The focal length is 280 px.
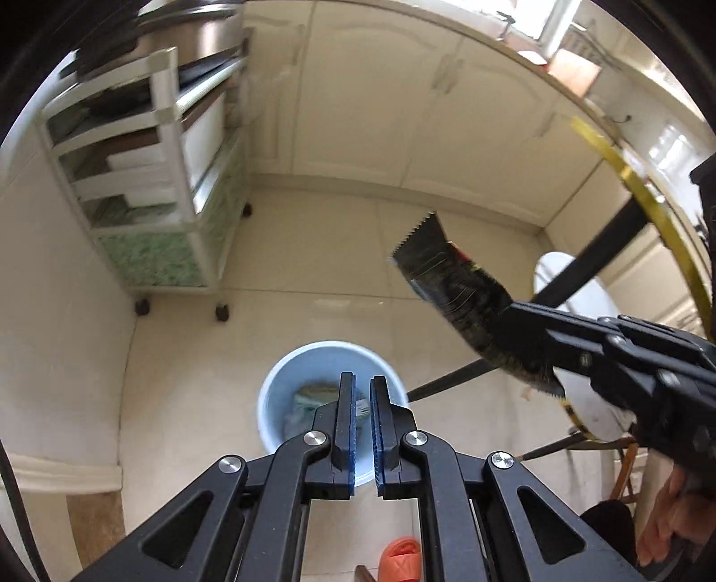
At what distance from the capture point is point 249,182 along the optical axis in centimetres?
87.2

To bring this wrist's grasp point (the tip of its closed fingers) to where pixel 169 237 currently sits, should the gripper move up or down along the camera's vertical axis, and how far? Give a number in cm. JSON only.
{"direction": "up", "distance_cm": 19.5}

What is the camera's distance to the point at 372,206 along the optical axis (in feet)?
3.370

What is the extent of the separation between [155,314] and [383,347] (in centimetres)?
64.1

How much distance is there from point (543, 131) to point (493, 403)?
0.992 meters

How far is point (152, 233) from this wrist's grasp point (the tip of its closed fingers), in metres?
0.609

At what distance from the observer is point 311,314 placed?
0.761m

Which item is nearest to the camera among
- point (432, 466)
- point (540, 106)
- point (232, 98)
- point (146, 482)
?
point (432, 466)

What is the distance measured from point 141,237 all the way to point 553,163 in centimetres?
142.3

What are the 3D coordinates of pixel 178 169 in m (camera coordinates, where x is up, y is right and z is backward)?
(0.247, -0.322, -0.382)

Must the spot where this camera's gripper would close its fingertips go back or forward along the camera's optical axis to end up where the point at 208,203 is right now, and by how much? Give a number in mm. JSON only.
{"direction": "forward", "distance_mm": 380}

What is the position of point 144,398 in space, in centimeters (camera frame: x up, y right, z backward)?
(-21.4, -54.2, -54.0)

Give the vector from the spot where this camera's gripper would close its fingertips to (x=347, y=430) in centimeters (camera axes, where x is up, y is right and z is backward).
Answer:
(-0.3, -0.5, 4.3)

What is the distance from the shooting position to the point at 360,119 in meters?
0.769

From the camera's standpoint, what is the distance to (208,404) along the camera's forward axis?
23.10 inches

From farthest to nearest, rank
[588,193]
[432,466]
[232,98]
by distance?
[588,193] → [232,98] → [432,466]

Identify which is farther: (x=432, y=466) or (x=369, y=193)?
(x=369, y=193)

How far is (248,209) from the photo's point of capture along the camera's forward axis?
869 mm

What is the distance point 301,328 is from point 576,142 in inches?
50.28

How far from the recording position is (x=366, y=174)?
0.970 m

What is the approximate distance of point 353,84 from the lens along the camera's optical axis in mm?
656

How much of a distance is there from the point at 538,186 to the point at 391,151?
2.226ft

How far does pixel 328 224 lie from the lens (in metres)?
0.929

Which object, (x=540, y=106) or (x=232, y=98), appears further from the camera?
(x=540, y=106)

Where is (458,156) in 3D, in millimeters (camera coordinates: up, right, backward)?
(564, 346, -906)

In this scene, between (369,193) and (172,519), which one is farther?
(369,193)

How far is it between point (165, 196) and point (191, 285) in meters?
0.280
